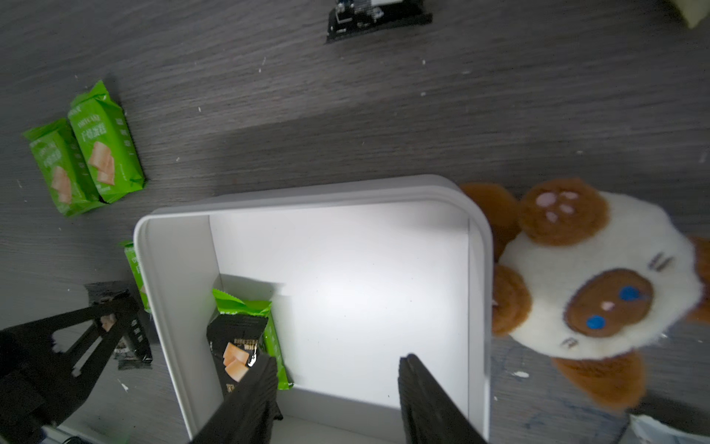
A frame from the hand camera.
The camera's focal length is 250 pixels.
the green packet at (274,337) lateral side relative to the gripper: Left
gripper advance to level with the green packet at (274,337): 7.2 centimeters
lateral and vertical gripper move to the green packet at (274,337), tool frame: Left: 5.5 centimeters, down: 7.1 centimeters
